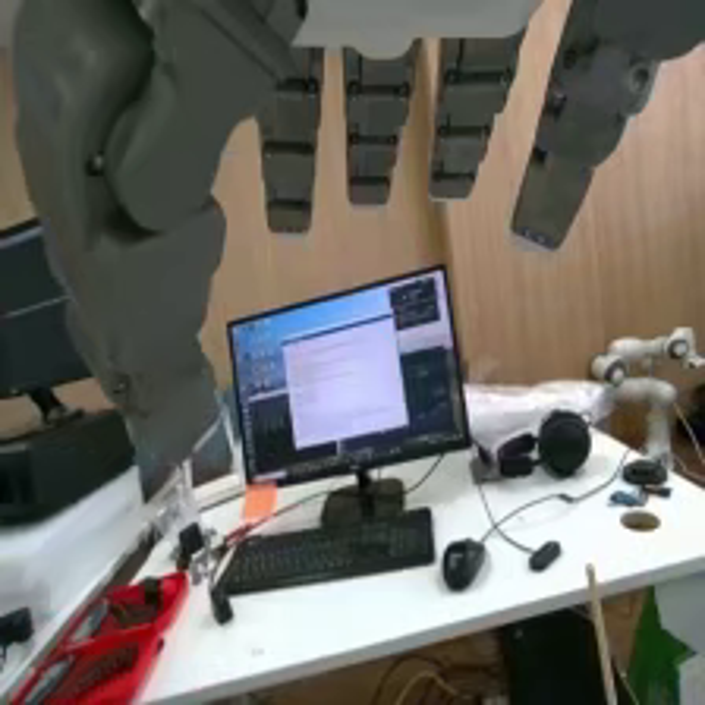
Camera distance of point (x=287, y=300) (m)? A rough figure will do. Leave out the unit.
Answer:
2.7
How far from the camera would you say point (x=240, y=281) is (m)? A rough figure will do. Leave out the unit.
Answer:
2.7
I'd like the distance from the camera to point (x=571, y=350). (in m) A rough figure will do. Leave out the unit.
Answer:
2.5
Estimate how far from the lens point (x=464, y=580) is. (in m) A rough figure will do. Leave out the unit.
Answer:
0.7
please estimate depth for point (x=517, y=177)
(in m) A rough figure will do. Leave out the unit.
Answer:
2.4
